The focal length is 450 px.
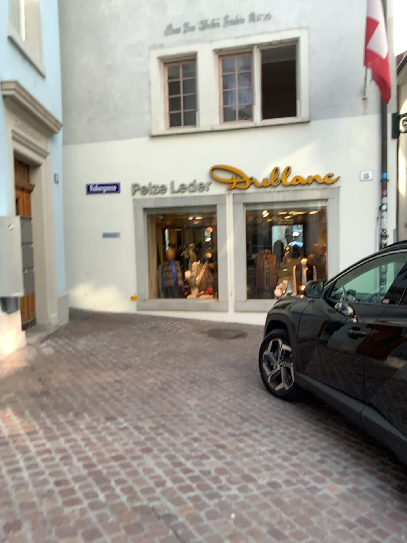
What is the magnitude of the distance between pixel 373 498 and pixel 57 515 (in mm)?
1834

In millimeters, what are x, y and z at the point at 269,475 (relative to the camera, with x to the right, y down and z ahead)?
(418, 1323, 2896)

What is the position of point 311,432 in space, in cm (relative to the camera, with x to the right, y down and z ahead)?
(88, 134, 369)

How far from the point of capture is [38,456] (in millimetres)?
2893

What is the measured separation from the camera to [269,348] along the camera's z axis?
4.78 m

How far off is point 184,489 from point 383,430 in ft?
4.91

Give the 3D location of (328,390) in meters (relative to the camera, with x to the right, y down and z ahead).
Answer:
(0.96, 0.93, 3.48)

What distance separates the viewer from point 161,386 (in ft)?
15.0

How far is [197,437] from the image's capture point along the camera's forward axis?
3393 mm

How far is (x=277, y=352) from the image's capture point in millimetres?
4641

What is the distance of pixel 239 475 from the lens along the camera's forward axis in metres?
2.86

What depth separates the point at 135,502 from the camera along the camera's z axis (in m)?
2.45

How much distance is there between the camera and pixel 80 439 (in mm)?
3191

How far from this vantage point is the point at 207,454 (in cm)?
312
